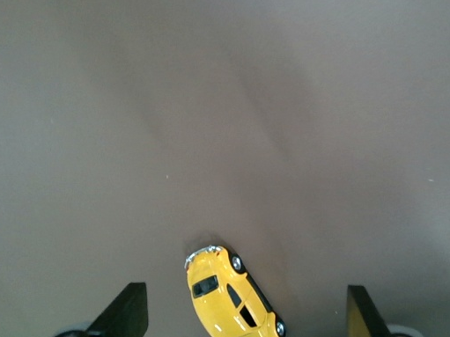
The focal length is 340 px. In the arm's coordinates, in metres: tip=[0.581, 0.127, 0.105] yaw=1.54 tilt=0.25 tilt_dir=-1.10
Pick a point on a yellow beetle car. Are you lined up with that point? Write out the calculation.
Yellow beetle car: at (232, 307)
Where the gripper would land: (287, 213)
Error right in the image ≈ -0.038 m
Error up in the image ≈ -0.068 m
Image right, in the arm's axes = (cos(yaw), sin(yaw)) = (cos(1.54), sin(1.54)) = (0.031, 1.000)
Image up, in the arm's axes = (-sin(yaw), cos(yaw)) = (-1.000, 0.031)
Move = error right · image right + error up · image up = -0.038 · (0.031, 1.000) + (-0.068) · (-1.000, 0.031) = (0.067, -0.040) m
Goal = tip + move = (0.581, 0.127) + (0.067, -0.040) = (0.648, 0.087) m
Length of the move = √(0.067² + (-0.040)²) = 0.078 m
Lined up (within 0.02 m)? 0.078 ≥ 0.02, so no
